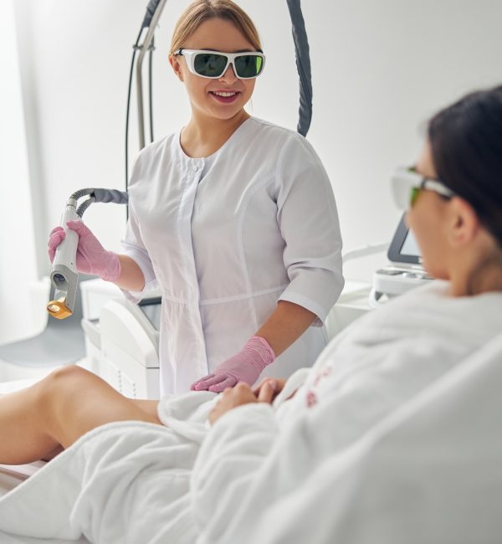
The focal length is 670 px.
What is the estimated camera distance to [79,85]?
3707 mm

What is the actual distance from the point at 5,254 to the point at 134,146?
5.30 ft

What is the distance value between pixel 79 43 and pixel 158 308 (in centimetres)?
211

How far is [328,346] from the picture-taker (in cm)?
101

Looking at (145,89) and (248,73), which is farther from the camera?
(145,89)

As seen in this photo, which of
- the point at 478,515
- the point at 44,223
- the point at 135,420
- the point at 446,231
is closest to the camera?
the point at 478,515

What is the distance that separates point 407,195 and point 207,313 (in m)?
0.80

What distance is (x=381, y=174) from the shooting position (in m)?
2.36

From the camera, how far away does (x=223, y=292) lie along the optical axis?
1.58 m

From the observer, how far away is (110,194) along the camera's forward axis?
1.78 metres

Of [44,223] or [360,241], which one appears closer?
[360,241]

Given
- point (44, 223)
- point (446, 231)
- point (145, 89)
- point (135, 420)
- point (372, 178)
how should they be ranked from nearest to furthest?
point (446, 231), point (135, 420), point (372, 178), point (145, 89), point (44, 223)

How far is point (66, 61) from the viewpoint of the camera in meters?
3.78

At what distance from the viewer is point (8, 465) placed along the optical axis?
1.37m

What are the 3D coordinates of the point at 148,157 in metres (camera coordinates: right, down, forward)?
(-0.27, -0.30, 1.73)

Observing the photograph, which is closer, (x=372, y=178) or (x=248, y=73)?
(x=248, y=73)

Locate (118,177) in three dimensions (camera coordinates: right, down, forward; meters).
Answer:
(-0.70, -0.50, 3.54)

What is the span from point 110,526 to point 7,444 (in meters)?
0.43

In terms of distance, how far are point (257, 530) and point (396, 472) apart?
181 millimetres

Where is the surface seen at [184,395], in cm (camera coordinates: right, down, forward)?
(-12, 23, 124)

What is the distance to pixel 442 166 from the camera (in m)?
0.83

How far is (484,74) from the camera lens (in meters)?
2.01

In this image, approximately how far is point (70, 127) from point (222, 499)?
3.35m
